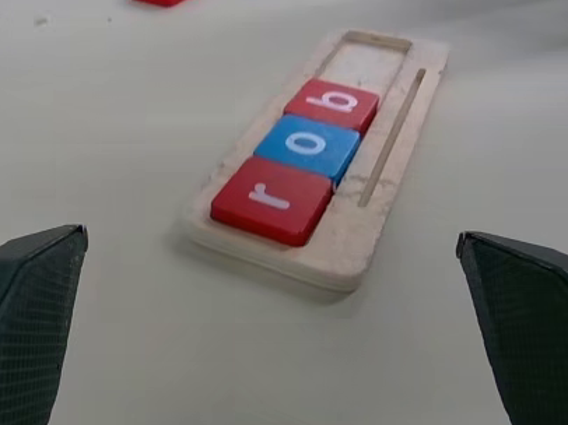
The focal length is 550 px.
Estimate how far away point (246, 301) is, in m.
0.174
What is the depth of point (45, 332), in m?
0.083
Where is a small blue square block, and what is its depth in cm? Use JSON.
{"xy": [305, 144], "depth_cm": 20.3}
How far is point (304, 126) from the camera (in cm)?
21.3
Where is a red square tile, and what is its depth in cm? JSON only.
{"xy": [270, 200], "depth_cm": 17.9}
